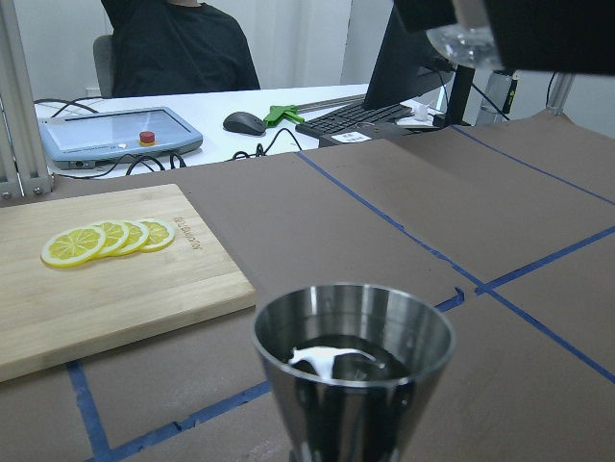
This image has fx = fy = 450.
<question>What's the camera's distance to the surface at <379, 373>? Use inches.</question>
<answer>5 in</answer>
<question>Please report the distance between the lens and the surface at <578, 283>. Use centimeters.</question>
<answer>52 cm</answer>
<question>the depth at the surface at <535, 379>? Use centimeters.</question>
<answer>38 cm</answer>
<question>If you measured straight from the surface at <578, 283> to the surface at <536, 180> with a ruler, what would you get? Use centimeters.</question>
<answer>31 cm</answer>
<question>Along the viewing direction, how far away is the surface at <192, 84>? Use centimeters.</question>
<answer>142 cm</answer>
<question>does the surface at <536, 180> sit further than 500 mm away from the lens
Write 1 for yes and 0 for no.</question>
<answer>1</answer>
